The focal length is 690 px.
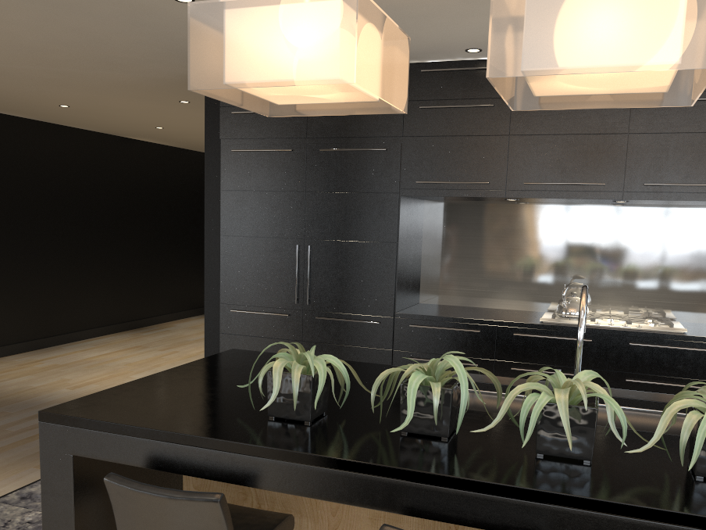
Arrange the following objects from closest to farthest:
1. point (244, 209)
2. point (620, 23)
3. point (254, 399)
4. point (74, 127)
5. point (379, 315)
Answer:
1. point (620, 23)
2. point (254, 399)
3. point (379, 315)
4. point (244, 209)
5. point (74, 127)

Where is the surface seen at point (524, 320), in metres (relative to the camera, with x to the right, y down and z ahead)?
(1.17, 0.38, 4.72)

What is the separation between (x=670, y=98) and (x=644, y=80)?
29cm

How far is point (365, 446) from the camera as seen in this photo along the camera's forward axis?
181cm

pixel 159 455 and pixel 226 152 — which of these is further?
pixel 226 152

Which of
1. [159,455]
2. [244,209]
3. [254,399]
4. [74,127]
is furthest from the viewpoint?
[74,127]

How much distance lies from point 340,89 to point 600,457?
4.38 feet

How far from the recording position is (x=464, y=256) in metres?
5.40

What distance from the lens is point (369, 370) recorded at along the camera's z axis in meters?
2.77

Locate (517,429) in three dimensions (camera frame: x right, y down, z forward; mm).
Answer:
(487, 487, 2017)

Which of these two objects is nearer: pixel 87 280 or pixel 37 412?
pixel 37 412

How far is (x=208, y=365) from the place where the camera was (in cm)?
276

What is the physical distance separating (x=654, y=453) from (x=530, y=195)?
2.88m

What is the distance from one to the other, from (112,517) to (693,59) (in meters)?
2.11

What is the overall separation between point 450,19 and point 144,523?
2995 millimetres

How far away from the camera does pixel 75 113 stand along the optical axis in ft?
25.2

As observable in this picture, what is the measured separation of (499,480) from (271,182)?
3.85m

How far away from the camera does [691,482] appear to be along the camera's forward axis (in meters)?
1.63

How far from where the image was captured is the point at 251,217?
5233mm

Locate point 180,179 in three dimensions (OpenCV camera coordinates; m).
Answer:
(-2.74, -1.35, 11.09)

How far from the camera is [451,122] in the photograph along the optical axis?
4694mm

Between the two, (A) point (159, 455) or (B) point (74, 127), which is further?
(B) point (74, 127)

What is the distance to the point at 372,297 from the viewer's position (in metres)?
4.94
